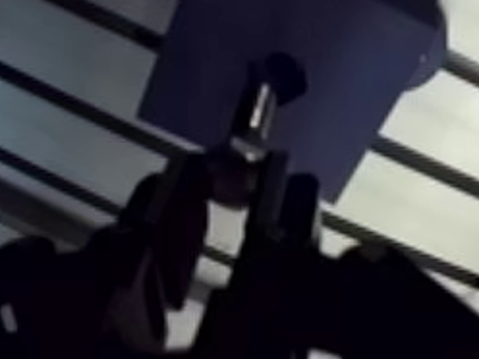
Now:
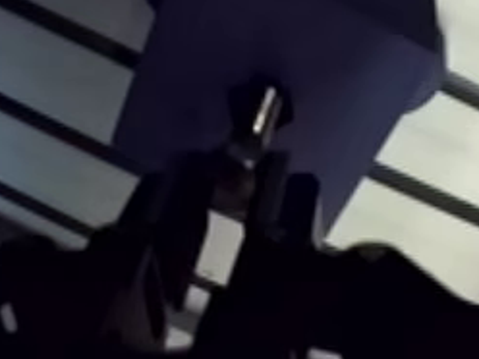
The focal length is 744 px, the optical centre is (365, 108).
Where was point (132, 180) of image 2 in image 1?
[152, 158]
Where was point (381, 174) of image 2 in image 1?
[384, 147]
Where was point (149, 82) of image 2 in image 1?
[173, 63]
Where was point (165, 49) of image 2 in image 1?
[188, 32]
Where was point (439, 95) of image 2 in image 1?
[440, 73]
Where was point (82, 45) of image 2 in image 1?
[106, 28]
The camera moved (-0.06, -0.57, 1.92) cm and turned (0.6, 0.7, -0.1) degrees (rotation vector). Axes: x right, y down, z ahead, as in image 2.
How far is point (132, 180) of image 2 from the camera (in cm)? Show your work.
In image 1: (152, 158)
Lens distortion: too large to triangulate
Depth by eye ≈ 31.6 cm
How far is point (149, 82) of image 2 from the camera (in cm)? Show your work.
In image 1: (173, 63)
Lens distortion: too large to triangulate
Depth by eye ≈ 20.8 cm
